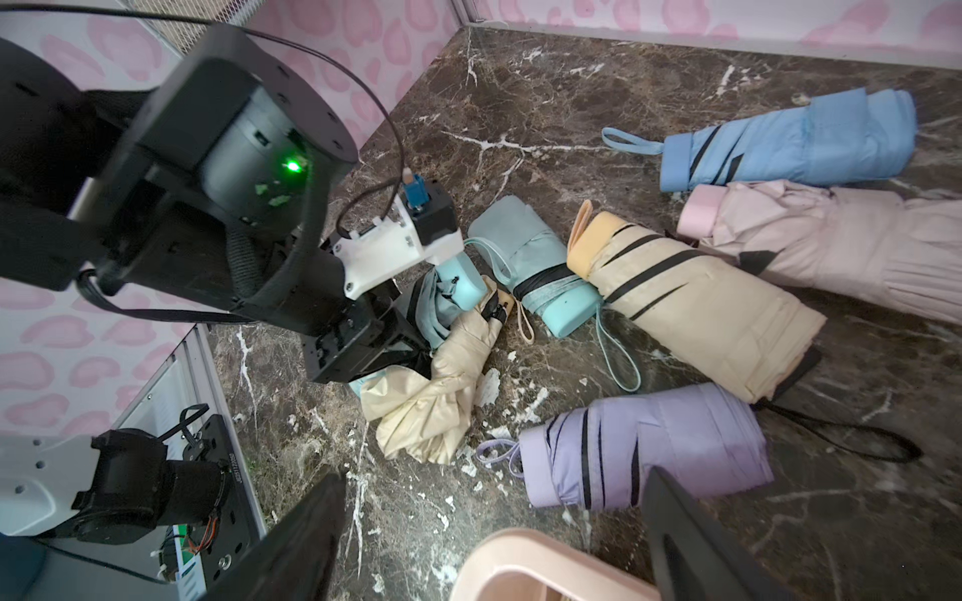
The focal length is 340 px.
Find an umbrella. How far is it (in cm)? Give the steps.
Position in the image: (867, 245)
Edges: (818, 287), (831, 188)
Size in the image = sqrt((831 - 818)**2 + (287 - 188)**2) = 100 px
Actual size ~ 6.6 cm
Depth = focal length * actual size / size in the image = 340 * 6.6 / 100 = 22.4 cm
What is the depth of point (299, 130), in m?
0.137
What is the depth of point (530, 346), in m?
0.329
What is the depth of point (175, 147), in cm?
13.4
